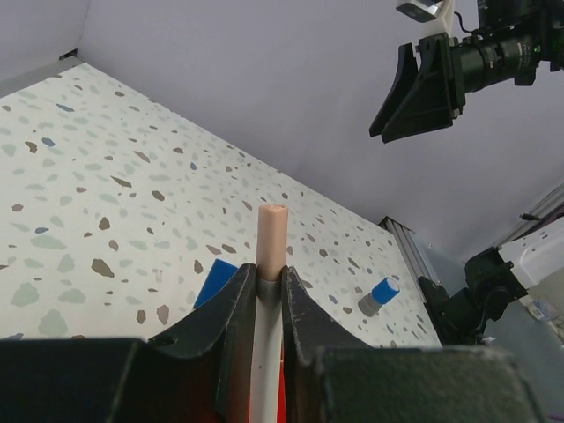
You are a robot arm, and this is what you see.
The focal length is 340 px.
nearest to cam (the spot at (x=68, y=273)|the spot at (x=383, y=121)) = The spot at (x=68, y=273).
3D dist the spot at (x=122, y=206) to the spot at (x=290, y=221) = 27.0 centimetres.
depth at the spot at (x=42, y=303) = 26.7 centimetres.
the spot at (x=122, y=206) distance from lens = 38.9 centimetres.
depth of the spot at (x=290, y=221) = 57.8 centimetres.
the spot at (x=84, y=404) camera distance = 3.0 centimetres.
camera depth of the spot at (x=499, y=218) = 85.3 centimetres.
